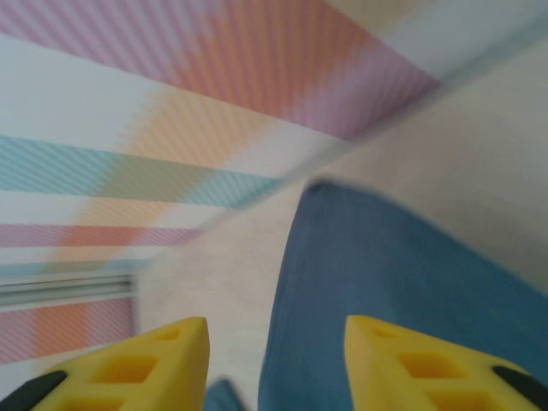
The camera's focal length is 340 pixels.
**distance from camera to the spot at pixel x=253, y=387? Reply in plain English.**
It's roughly 37.8 cm from the lens.

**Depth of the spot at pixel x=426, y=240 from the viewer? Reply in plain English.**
23.5 cm.

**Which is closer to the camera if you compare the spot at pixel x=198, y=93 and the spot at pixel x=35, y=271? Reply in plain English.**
the spot at pixel x=198, y=93

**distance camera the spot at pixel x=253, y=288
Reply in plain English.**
Depth: 38.6 cm.

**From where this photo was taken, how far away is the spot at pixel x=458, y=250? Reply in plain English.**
Approximately 22.1 cm.

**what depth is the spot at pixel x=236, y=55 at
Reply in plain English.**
Roughly 18.4 cm from the viewpoint.

